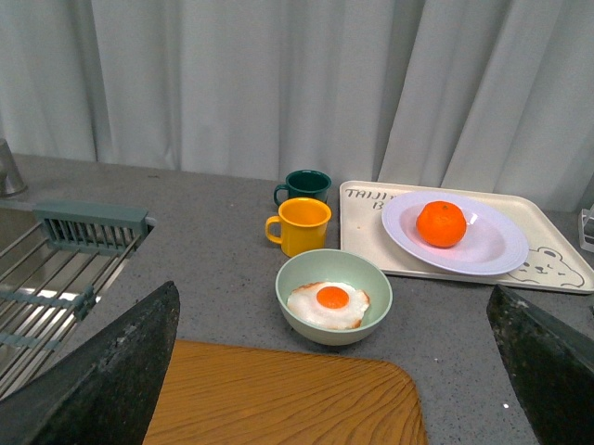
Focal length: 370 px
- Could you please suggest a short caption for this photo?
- Dishes and toy-like food on a kitchen counter
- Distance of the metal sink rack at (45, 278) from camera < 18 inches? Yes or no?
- No
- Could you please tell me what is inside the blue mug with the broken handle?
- There is no blue mug with a broken handle in view; the mugs are yellow and dark green.
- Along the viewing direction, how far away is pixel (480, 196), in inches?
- 28.9 inches
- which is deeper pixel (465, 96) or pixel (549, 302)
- Pixel (465, 96)
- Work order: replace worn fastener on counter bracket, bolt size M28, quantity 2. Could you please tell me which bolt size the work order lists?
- M28
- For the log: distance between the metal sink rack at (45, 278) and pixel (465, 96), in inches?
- 30.5 inches
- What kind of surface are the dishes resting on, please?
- They are resting on a dark grey, speckled countertop.
